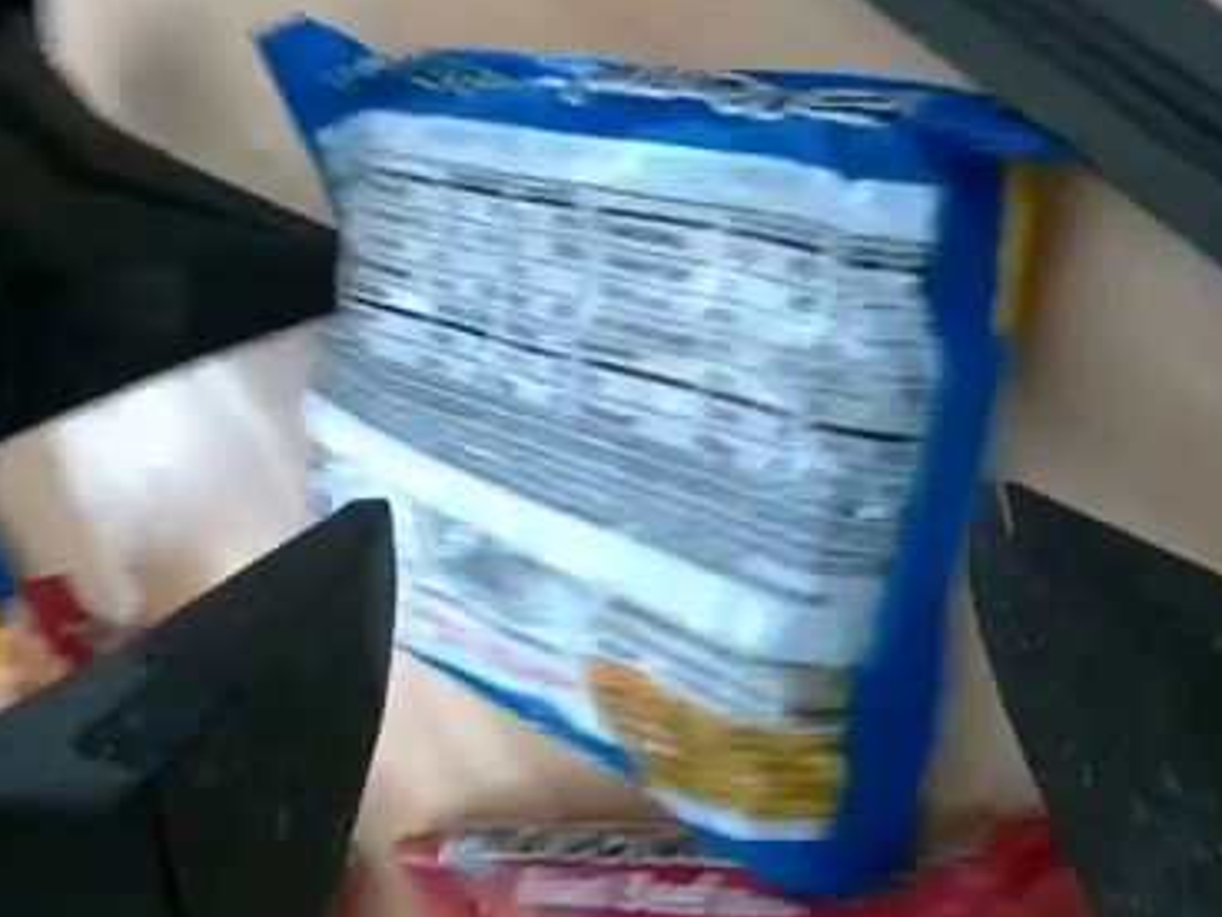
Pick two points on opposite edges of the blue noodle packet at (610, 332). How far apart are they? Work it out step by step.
Actual size ~ 9.9 cm
Endpoints: (529, 718), (666, 68)
Apparent size = sqrt((666 - 529)**2 + (718 - 68)**2) = 664 px
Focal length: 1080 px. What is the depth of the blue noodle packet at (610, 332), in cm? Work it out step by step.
Depth = focal length * actual size / apparent size = 1080 * 9.9 / 664 = 16.1 cm
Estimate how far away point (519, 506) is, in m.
0.164
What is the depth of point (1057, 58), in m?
0.126
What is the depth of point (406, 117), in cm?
17.7
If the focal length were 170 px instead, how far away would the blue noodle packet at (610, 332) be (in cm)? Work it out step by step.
Depth = focal length * actual size / apparent size = 170 * 9.9 / 664 = 2.5 cm
